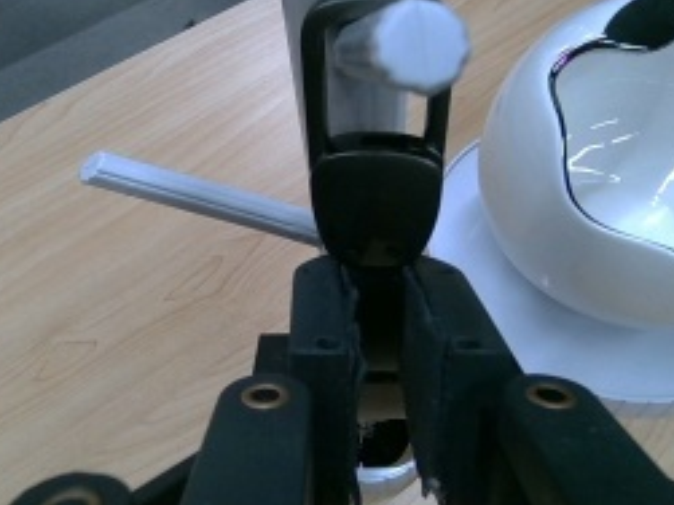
Q: Is the spot at (586, 55) more remote from the camera than the spot at (79, 310)?
A: No
Q: Estimate how far from the lens the black loop-ended clip @ (377, 178) is. A rough figure will do.
A: Approximately 9 centimeters
Q: Farther one, the spot at (557, 280) or the spot at (149, 100)?
A: The spot at (149, 100)
Q: I'd like the distance from the camera to the spot at (108, 286). A rough figure will do.
A: Approximately 29 centimeters
Q: Compute the depth of the spot at (511, 100) in camera coordinates. A rough figure will do.
A: Approximately 22 centimeters
Q: Please determine how far apart the spot at (511, 100) and the black loop-ended clip @ (377, 178) are. A rough figure will do.
A: Approximately 14 centimeters
